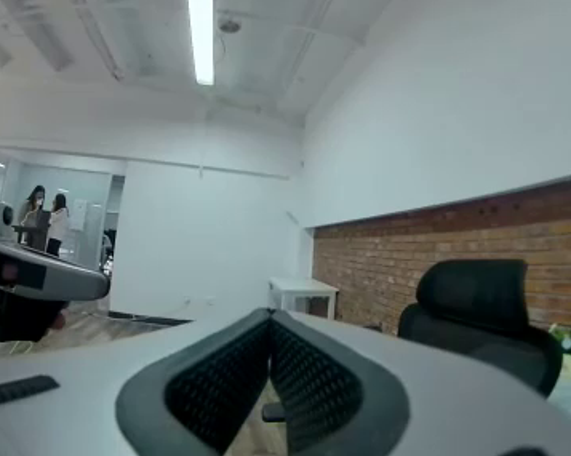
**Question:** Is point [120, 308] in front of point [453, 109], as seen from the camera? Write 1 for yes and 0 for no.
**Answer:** 0

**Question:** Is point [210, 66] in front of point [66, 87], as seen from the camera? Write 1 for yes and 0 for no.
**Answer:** 1

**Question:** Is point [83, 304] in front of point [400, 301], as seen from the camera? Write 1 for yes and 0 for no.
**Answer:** 0

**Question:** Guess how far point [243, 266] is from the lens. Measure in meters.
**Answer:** 2.99 m.

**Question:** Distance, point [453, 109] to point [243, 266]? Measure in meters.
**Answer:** 2.63 m.

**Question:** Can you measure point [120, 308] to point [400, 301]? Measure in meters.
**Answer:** 3.02 m.

